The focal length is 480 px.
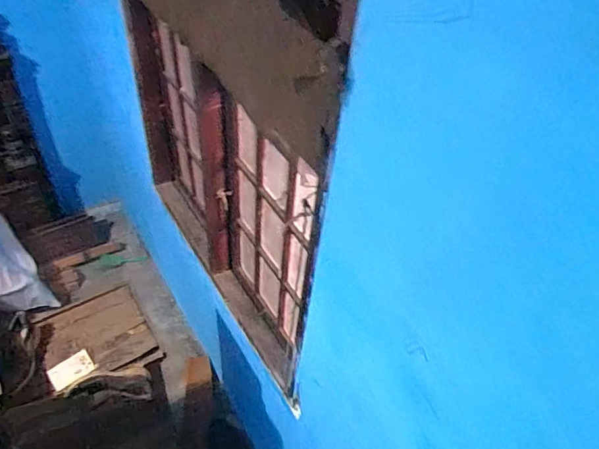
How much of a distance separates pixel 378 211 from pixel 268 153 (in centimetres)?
45.1

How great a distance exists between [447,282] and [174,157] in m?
1.369

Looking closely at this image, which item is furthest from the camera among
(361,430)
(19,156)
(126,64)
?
(19,156)

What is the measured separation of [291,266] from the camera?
1.511m

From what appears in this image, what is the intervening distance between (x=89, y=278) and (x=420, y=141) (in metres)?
2.228

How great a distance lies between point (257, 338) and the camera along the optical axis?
1772 millimetres

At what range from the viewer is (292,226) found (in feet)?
4.043

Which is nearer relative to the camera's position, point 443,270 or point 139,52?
point 443,270

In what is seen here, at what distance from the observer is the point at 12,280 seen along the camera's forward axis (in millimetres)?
2278

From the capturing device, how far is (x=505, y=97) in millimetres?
820

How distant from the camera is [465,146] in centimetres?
91.9

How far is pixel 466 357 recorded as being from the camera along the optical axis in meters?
1.086

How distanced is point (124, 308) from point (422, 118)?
1.199m

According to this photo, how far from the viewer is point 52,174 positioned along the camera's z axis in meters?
2.456

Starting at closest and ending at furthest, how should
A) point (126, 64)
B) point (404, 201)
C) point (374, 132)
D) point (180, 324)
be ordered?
point (374, 132) → point (404, 201) → point (126, 64) → point (180, 324)

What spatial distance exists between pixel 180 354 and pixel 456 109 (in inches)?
81.92

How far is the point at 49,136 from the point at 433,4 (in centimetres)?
211.1

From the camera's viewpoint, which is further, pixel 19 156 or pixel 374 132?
pixel 19 156

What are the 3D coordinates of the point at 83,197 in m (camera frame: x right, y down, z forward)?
(-1.145, -0.141, 2.541)

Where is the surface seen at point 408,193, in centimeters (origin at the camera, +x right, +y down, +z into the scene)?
(23.0, -6.5, 101.3)

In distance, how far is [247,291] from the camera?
1816 millimetres

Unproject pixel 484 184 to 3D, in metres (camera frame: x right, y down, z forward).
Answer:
(0.374, -0.082, 0.969)

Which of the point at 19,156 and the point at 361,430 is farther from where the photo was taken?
the point at 19,156
